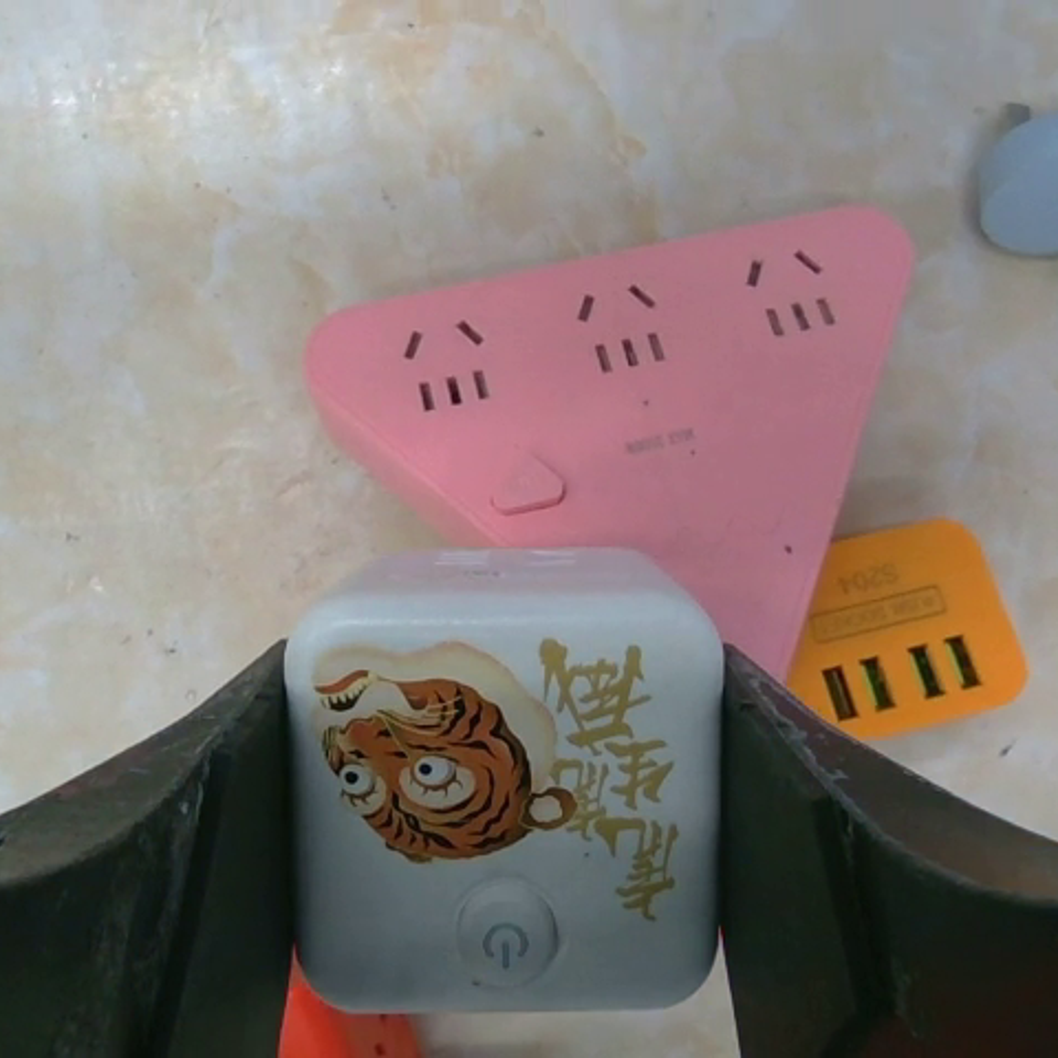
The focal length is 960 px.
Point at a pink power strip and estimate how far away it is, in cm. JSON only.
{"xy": [600, 402], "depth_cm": 21.7}
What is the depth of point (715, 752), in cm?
12.2
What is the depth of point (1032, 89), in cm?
26.7
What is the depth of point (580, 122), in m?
0.257
